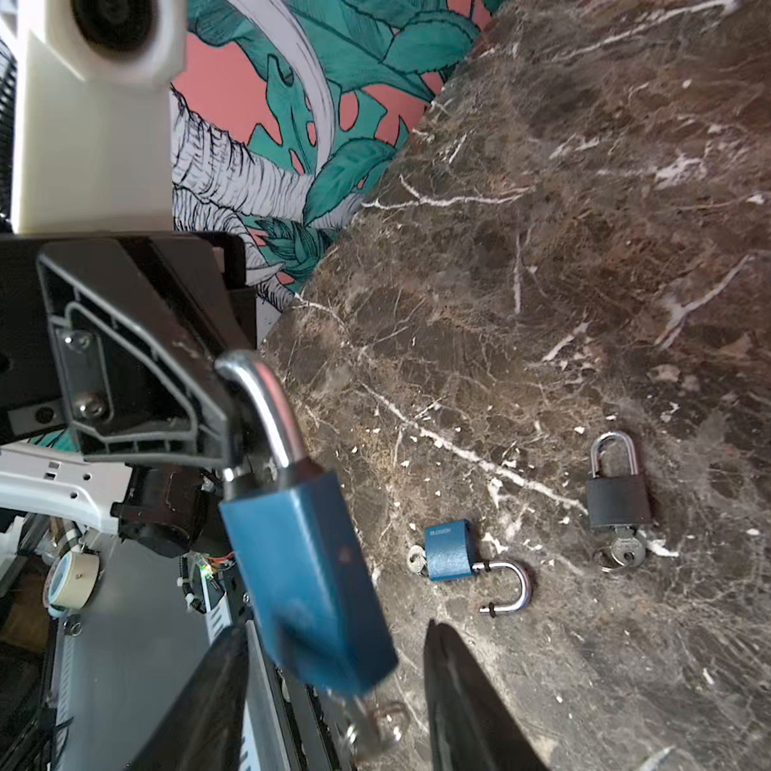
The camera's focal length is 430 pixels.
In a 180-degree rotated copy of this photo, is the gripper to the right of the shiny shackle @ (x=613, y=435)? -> Yes.
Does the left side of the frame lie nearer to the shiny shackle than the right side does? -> No.
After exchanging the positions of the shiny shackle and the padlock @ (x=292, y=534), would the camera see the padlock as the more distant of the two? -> Yes.
